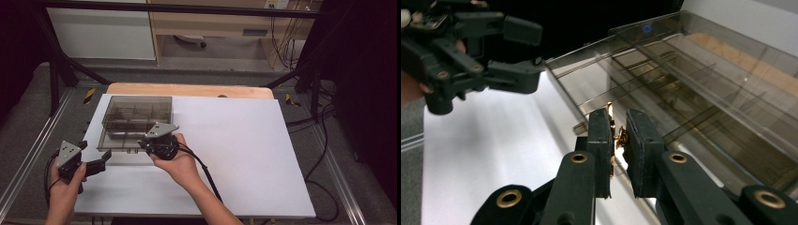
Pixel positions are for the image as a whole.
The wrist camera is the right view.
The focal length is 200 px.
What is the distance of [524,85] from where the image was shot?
0.555ft

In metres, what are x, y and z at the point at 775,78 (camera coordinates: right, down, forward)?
(0.198, -0.038, 0.226)

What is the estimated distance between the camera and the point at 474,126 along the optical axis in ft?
0.95

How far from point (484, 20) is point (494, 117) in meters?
0.14

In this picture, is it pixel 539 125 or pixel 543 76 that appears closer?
pixel 539 125

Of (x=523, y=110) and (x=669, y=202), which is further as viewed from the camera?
(x=523, y=110)

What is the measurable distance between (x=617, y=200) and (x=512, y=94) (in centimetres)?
23.5

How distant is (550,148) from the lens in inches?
10.30

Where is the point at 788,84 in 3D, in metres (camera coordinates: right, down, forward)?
(0.204, -0.029, 0.217)

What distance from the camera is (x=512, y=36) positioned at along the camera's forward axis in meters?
0.23

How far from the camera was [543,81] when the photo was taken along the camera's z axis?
1.168 ft

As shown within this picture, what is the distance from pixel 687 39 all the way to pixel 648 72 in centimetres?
13.1

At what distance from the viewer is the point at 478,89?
0.532ft

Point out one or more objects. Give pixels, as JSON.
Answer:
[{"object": "small brass latch", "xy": [619, 137]}]

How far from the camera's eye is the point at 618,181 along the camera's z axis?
0.23 meters

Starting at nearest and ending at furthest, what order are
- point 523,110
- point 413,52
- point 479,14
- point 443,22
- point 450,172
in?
point 413,52, point 443,22, point 479,14, point 450,172, point 523,110

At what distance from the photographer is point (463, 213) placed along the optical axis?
8.21 inches

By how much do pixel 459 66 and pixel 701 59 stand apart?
29.9cm
